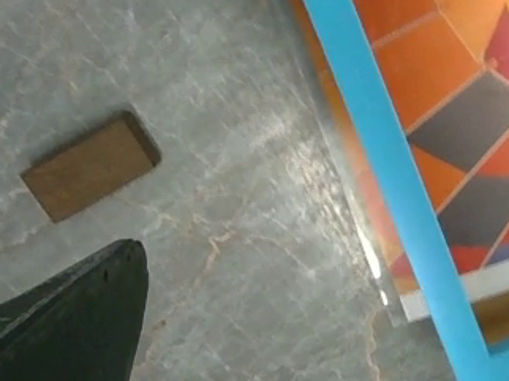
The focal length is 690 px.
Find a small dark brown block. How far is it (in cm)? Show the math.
Position in the image: (109, 158)
Endpoints: (37, 200), (147, 135)
Span in the image = √((147 − 37)² + (200 − 135)²) = 128 px
Real span ≈ 6.3 cm
Depth = focal length × real span / span in the image = 690 × 6.3 / 128 = 34.0 cm
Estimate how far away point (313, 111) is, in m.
0.34
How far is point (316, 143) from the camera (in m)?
0.34
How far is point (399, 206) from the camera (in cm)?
32.4
